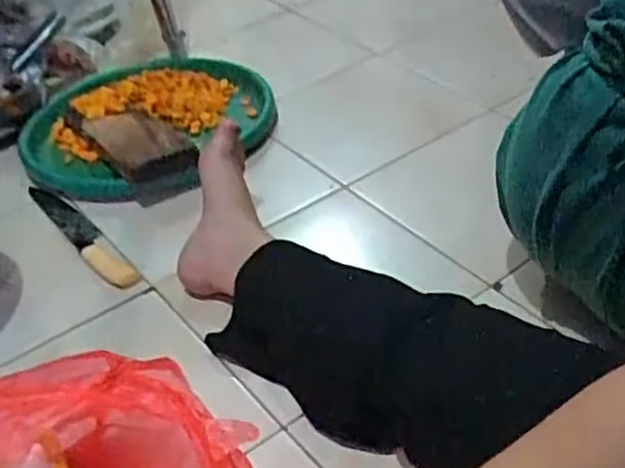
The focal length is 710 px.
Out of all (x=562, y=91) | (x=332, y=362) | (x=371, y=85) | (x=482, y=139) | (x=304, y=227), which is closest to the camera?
(x=562, y=91)

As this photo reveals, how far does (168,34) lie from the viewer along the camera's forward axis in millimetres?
1388

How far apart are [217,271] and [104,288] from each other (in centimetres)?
15.4

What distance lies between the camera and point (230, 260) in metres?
0.89

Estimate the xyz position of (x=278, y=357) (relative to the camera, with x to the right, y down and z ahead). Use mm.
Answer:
(-33, 135, 767)

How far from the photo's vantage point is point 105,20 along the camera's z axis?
4.720 ft

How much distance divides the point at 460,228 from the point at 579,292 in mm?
400

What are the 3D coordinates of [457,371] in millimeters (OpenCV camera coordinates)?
(136, 130, 641)

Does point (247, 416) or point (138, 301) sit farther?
point (138, 301)

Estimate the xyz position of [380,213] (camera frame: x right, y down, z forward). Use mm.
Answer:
(97, -25, 975)

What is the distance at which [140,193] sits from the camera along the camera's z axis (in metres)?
1.05

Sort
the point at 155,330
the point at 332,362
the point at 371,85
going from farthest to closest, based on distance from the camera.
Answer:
the point at 371,85 → the point at 155,330 → the point at 332,362

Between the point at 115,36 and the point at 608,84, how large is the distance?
3.498 feet

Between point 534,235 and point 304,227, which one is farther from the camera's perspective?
point 304,227

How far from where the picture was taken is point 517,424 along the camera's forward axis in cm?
60.6

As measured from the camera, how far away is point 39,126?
123.8 cm

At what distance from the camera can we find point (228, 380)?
0.79m

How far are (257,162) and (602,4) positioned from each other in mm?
659

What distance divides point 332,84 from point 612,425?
0.92m

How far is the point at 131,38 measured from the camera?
145.7cm

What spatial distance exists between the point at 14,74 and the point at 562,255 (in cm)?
97.6

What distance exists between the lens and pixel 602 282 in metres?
0.67

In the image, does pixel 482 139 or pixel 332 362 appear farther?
pixel 482 139
